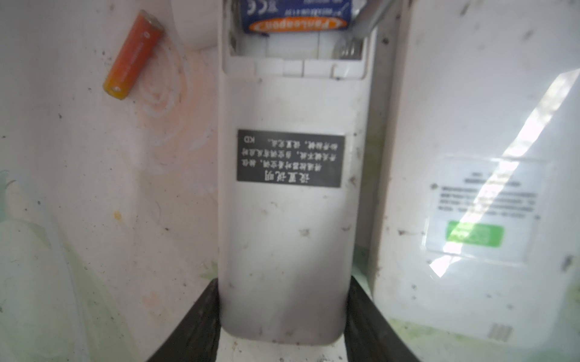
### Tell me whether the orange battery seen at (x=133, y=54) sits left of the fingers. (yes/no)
yes

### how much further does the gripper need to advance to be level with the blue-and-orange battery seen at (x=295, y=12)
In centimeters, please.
Approximately 2.0 cm.

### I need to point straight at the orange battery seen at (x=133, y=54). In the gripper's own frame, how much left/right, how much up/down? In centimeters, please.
It's 7.2 cm left and 9.2 cm up.

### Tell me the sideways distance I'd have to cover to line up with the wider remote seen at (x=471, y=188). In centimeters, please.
Around 5.9 cm right.

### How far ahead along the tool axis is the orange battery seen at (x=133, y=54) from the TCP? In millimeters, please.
53 mm in the pointing direction.

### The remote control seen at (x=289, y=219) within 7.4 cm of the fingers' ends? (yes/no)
yes

